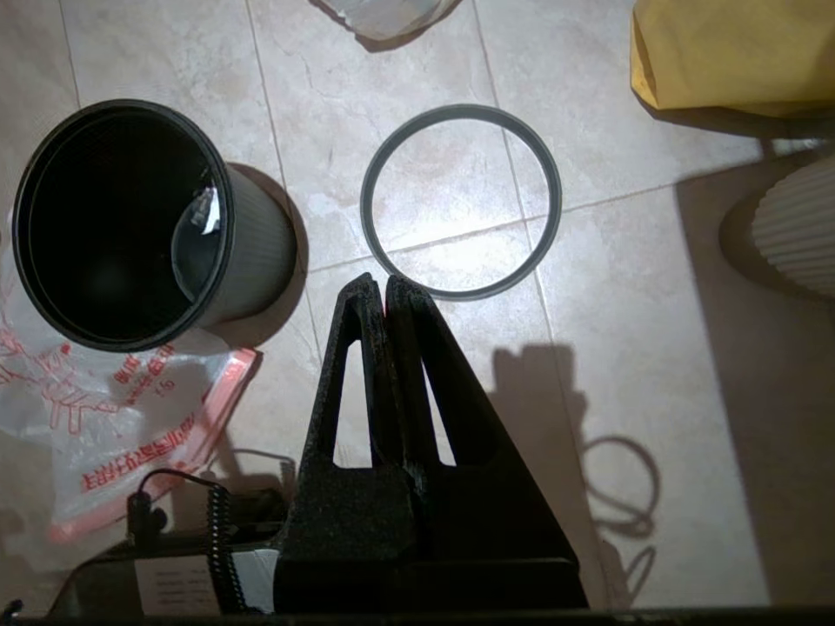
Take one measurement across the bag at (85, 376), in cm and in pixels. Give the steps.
Physical size ≈ 35.1 cm
Opposite edges: (1, 289), (174, 467)
Size in the image = √((174 − 1)² + (467 − 289)²) = 248 px
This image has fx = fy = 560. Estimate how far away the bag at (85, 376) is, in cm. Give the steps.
Distance from the camera = focal length × physical size / size in the image = 560 × 35.1 / 248 = 79.3 cm
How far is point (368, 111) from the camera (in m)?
0.76
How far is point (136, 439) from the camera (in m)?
0.83
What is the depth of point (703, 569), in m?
0.67
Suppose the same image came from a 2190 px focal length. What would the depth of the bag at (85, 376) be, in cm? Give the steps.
Distance from the camera = focal length × physical size / size in the image = 2190 × 35.1 / 248 = 310.0 cm
